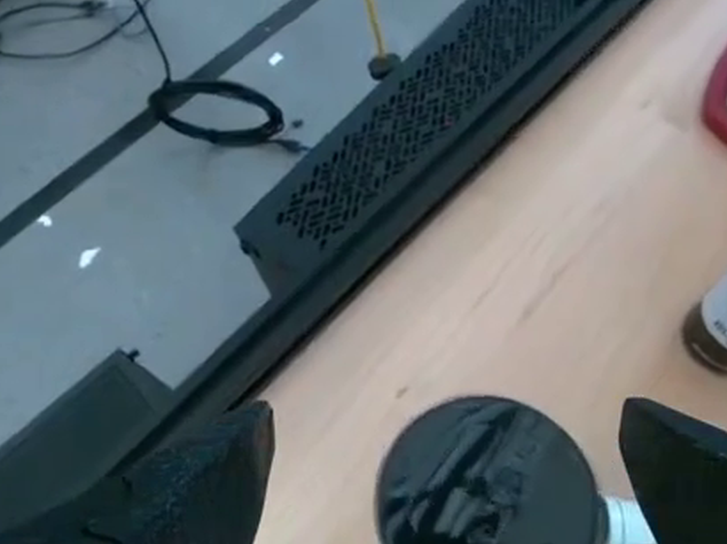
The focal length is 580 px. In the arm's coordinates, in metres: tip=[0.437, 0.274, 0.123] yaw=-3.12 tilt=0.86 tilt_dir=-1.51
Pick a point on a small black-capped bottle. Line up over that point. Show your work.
Small black-capped bottle: at (488, 509)
Where the gripper would land: (441, 438)
Error right in the picture ≈ 0.009 m
Error up in the picture ≈ -0.015 m
Picture right, in the arm's axes = (cos(yaw), sin(yaw)) = (cos(-3.12), sin(-3.12)) = (-1.000, -0.022)
Picture up, in the arm's axes = (-sin(yaw), cos(yaw)) = (0.022, -1.000)
Move = error right * picture right + error up * picture up = 0.009 * (-1.000, -0.022) + (-0.015) * (0.022, -1.000) = (-0.009, 0.015) m
Goal = tip + move = (0.437, 0.274) + (-0.009, 0.015) = (0.428, 0.289) m
Distance to move = sqrt((-0.009)^2 + 0.015^2) = 0.017 m
Lined up before moving (within 0.02 m)? 0.017 < 0.02, so yes
